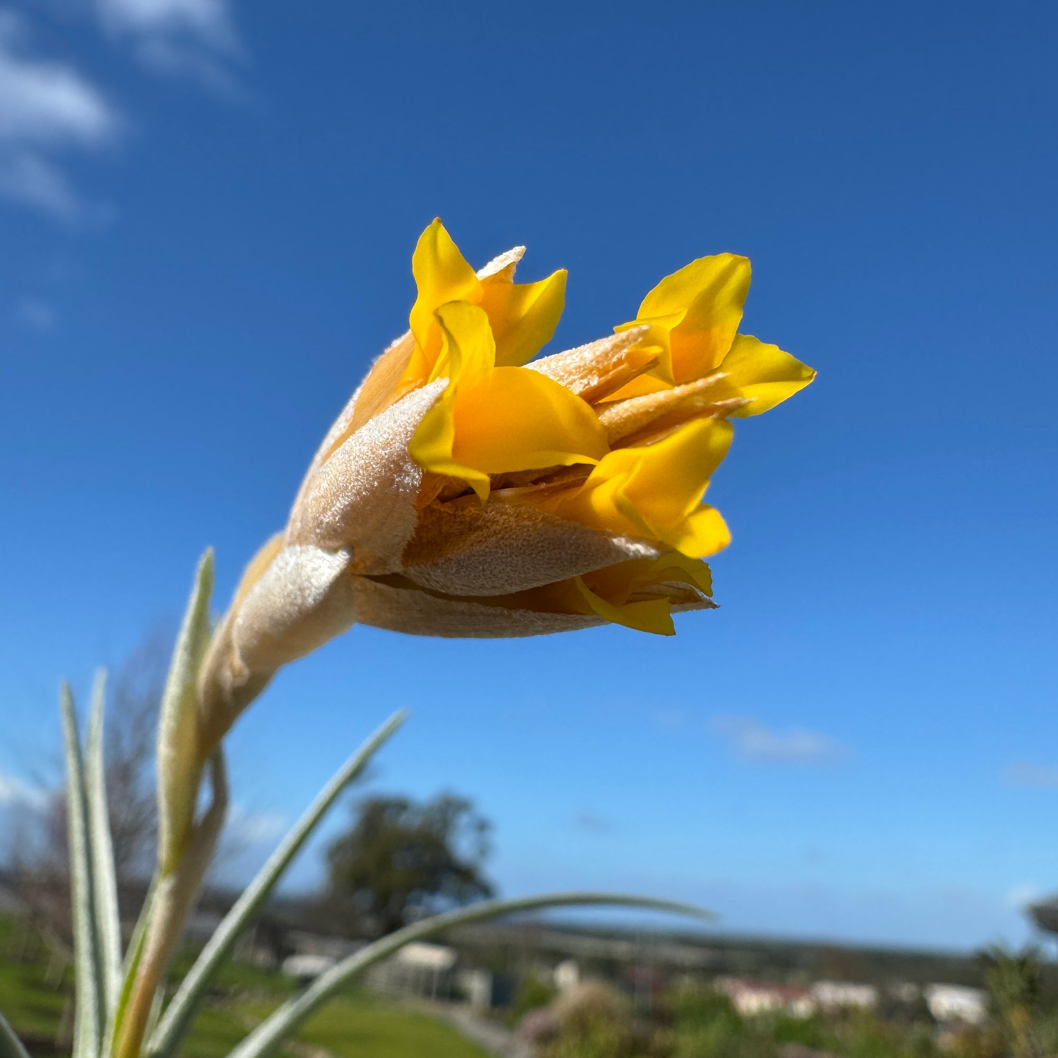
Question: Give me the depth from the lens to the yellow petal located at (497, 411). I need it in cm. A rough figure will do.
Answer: Around 5 cm

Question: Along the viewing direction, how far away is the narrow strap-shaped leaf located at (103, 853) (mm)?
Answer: Around 80 mm

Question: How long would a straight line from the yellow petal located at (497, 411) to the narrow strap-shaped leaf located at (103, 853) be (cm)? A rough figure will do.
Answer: Around 5 cm

